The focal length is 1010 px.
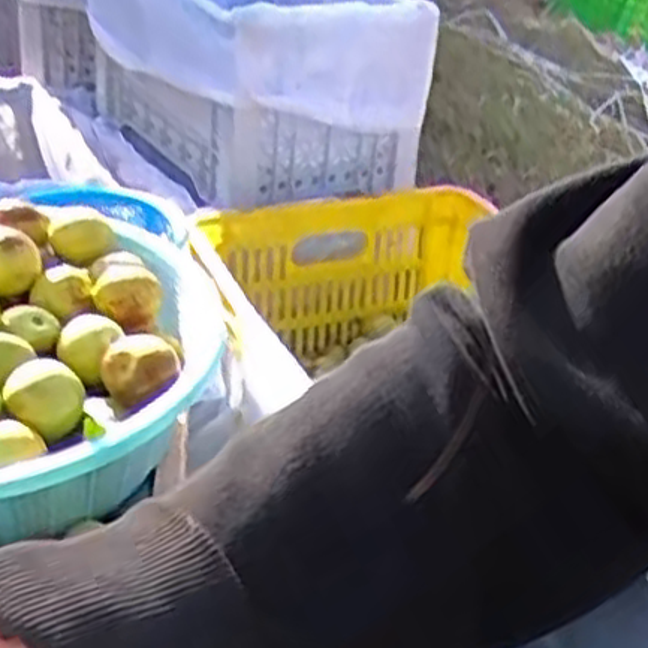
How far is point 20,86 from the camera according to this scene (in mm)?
1600

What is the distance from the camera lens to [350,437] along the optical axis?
0.31 metres

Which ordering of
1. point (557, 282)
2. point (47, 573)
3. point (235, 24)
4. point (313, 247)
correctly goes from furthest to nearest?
point (313, 247) > point (235, 24) > point (557, 282) > point (47, 573)

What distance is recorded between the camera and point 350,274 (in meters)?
1.25

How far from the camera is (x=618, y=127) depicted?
2587 millimetres

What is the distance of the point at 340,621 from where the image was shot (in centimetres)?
30.3

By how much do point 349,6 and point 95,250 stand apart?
27.21 inches

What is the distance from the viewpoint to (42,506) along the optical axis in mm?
470

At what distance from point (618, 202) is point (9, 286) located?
376mm

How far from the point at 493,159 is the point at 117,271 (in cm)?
147.8

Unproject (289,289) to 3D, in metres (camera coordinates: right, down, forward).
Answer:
(-0.040, -0.040, 1.200)

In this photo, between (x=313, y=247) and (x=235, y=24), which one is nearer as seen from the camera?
(x=235, y=24)

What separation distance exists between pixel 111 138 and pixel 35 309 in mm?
950

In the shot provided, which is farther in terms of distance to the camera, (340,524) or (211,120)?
(211,120)

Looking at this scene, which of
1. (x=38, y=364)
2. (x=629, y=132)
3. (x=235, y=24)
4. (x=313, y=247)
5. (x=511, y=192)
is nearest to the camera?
(x=38, y=364)

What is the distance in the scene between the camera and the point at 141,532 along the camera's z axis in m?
0.29

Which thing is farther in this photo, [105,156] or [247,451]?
[105,156]

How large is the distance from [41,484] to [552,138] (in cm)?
185.3

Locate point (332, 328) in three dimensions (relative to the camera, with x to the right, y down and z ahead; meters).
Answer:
(0.011, 0.006, 1.260)

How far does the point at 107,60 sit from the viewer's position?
1.41m

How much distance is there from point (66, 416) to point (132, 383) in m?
0.04

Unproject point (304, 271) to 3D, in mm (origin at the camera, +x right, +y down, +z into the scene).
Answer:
(-23, -62, 1212)

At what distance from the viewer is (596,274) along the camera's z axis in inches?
11.68
